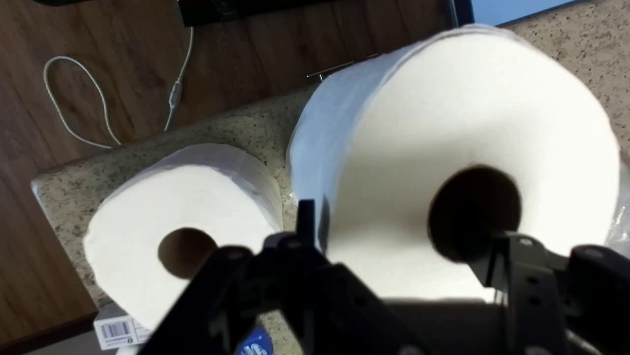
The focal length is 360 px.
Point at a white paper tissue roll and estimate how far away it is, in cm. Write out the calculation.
Location: (473, 104)
Edges: (330, 226), (594, 97)
Size in pixels = √((594 − 330)² + (226 − 97)²) = 294 px
Actual size ≈ 12.2 cm
Distance from the camera = focal length × actual size / size in pixels = 360 × 12.2 / 294 = 14.9 cm
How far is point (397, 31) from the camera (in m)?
1.196
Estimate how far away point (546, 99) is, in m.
0.148
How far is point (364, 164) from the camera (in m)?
0.148
